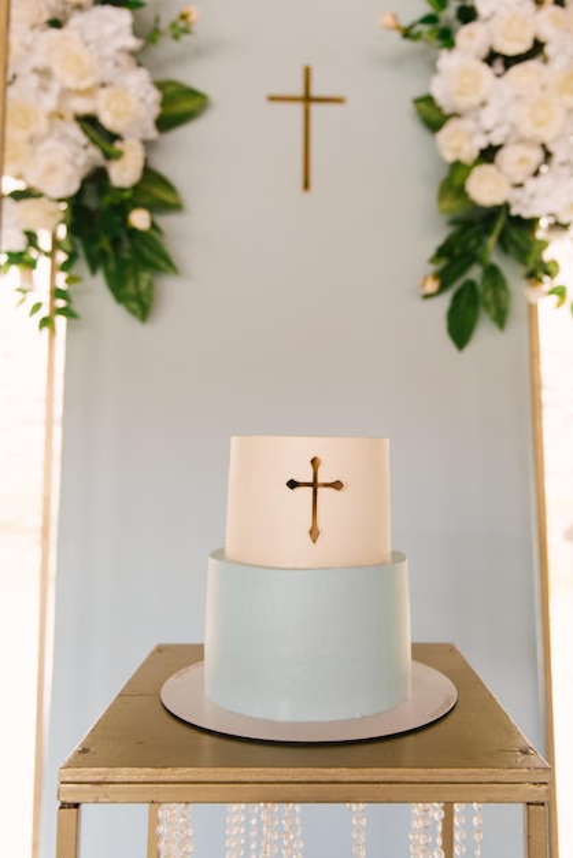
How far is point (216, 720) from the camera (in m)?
0.703
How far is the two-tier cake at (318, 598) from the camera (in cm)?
72.8
